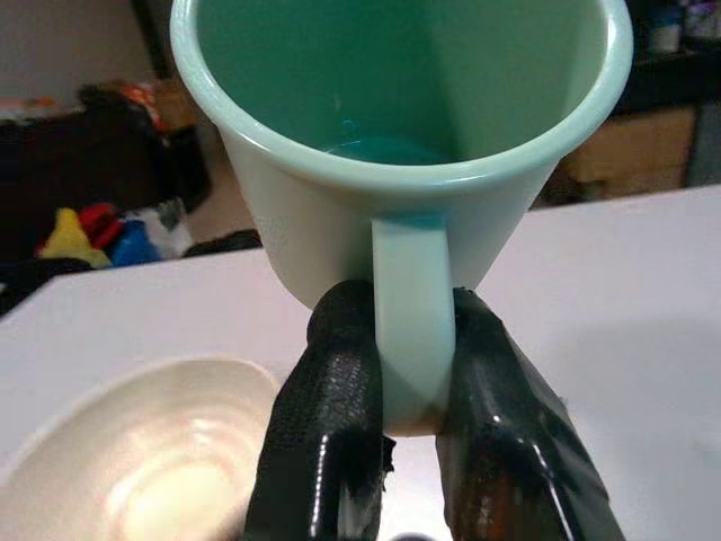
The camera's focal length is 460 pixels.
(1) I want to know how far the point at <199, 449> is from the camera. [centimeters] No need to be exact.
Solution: About 31 cm.
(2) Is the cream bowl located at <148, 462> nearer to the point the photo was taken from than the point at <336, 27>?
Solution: No.
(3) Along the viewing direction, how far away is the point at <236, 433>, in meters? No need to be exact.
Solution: 0.31 m from the camera.
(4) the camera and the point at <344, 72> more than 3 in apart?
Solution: Yes.
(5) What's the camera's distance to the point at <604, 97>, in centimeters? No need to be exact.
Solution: Somewhere near 7 cm.
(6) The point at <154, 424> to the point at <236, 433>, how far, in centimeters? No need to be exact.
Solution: My estimate is 6 cm.
